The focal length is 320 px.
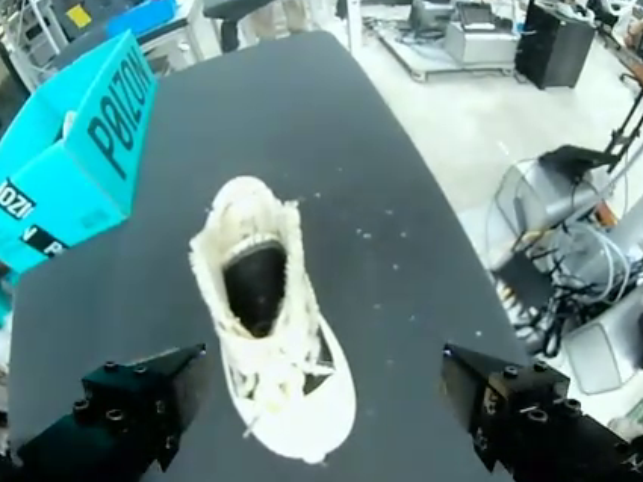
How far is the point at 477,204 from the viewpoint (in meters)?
1.162

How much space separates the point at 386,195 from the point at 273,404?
24.6 cm

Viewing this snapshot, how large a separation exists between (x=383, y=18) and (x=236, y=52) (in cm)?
225.3

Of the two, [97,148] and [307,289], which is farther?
[97,148]

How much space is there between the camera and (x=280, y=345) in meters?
0.198

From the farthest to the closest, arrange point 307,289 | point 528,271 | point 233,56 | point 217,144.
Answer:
1. point 528,271
2. point 233,56
3. point 217,144
4. point 307,289

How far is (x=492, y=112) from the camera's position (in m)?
1.462

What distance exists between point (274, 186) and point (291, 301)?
0.199 metres

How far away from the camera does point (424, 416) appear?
230 mm

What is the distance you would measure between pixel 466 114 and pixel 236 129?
1440 millimetres

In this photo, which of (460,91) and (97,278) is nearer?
(97,278)

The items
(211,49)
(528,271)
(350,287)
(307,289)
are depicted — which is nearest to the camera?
(307,289)

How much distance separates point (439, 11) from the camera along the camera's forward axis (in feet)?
5.533

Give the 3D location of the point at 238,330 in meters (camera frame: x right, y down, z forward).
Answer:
(-0.056, 0.060, 0.206)

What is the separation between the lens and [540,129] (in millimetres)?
1374

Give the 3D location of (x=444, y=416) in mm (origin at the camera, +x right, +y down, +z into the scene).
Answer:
(103, 148, 227)

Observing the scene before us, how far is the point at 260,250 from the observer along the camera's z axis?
0.809ft

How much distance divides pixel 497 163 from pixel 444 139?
27.6 cm

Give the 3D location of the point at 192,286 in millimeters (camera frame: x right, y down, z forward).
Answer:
(-137, 48, 320)

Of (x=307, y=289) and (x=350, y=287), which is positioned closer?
(x=307, y=289)

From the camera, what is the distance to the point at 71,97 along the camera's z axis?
0.511 m

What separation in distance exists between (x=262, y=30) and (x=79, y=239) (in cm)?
232.2

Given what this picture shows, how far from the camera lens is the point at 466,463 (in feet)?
0.661
